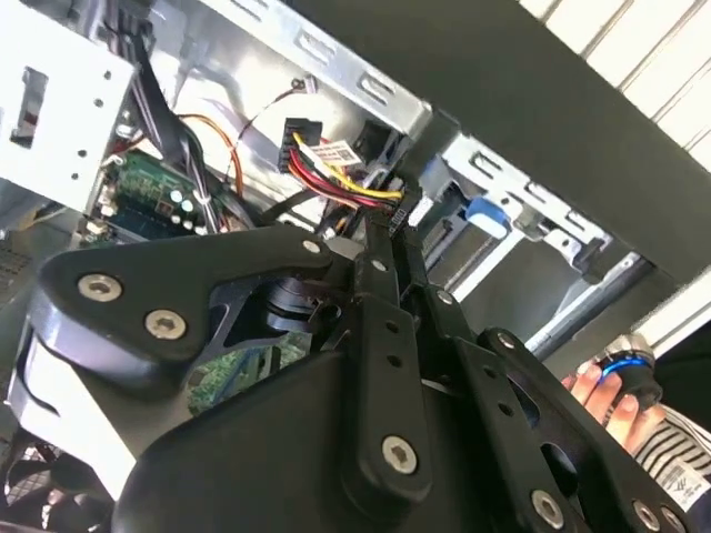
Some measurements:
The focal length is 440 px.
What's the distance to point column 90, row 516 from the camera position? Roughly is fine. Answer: 0.33 m
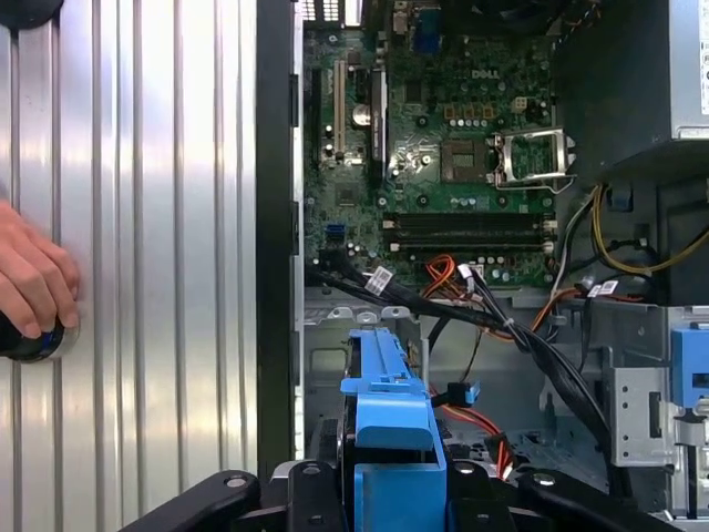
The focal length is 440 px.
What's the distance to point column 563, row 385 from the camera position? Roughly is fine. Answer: 0.31 m
